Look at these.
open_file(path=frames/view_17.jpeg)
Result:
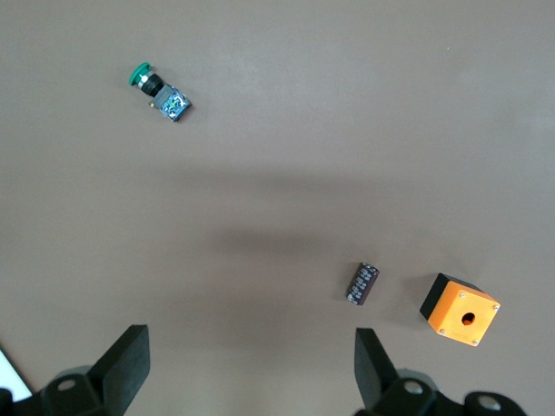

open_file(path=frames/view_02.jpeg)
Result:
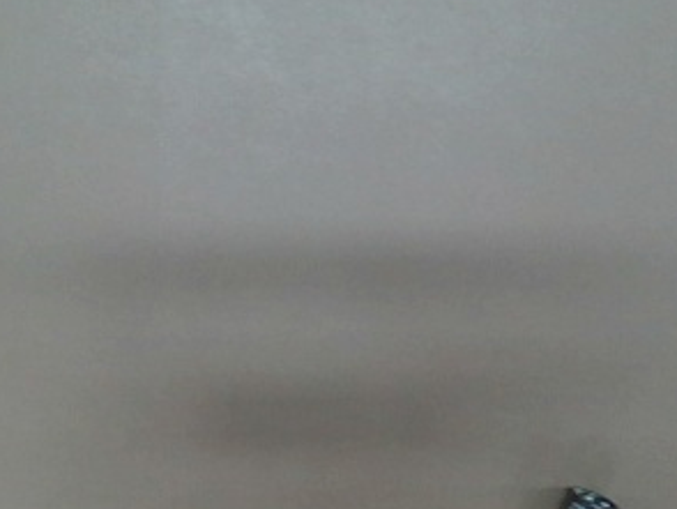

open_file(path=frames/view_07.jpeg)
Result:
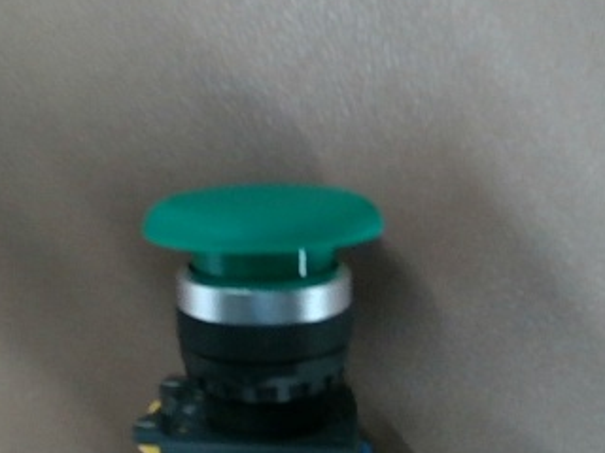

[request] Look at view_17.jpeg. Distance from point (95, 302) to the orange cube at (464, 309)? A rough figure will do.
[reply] 57 cm.
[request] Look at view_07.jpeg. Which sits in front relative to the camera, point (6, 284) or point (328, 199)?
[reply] Point (328, 199).
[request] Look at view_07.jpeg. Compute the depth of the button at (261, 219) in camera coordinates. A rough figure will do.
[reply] 11 cm.
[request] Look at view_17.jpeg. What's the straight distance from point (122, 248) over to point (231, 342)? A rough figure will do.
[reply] 23 cm.
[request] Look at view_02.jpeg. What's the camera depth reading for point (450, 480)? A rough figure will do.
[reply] 54 cm.
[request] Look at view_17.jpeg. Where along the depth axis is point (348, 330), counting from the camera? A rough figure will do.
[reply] 59 cm.
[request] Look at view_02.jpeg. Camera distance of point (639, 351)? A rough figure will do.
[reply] 54 cm.
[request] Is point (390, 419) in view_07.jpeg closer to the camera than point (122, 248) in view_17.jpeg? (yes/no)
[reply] Yes.
